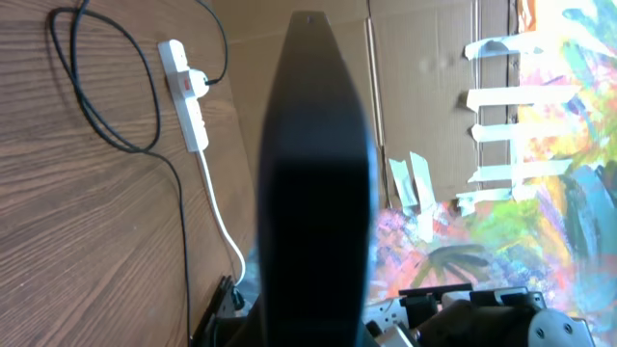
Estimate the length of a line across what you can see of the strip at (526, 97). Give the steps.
Real size ≈ 32.7 cm
Opposite edges: (466, 101), (574, 95)
Size in pixels = √((574 - 466)² + (101 - 95)²) = 108 px
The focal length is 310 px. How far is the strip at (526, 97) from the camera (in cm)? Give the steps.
Depth = focal length × real size / size in pixels = 310 × 32.7 / 108 = 93.9 cm
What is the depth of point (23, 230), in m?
0.272
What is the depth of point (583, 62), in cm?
91.4
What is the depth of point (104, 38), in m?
0.411
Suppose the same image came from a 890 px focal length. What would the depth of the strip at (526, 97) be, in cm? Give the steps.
Depth = focal length × real size / size in pixels = 890 × 32.7 / 108 = 269.5 cm
